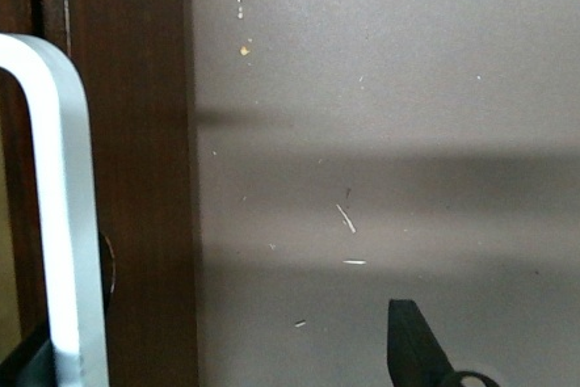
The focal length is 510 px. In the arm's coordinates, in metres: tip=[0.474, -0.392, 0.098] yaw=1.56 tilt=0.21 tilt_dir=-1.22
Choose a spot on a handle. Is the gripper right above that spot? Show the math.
Handle: pixel (45, 71)
Where the gripper would land: (291, 206)
Offset right in the picture ≈ -0.032 m
Offset up in the picture ≈ 0.081 m
Picture right, in the arm's axes = (cos(yaw), sin(yaw)) = (cos(1.56), sin(1.56)) = (0.011, 1.000)
Picture up, in the arm's axes = (-sin(yaw), cos(yaw)) = (-1.000, 0.011)
Move = offset right * picture right + offset up * picture up = -0.032 * (0.011, 1.000) + 0.081 * (-1.000, 0.011) = (-0.081, -0.031) m
Target = tip + move = (0.474, -0.392) + (-0.081, -0.031) = (0.393, -0.423) m
Length of the move = sqrt((-0.081)^2 + (-0.031)^2) = 0.087 m
Lined up (within 0.02 m)? 0.087 >= 0.02, so no
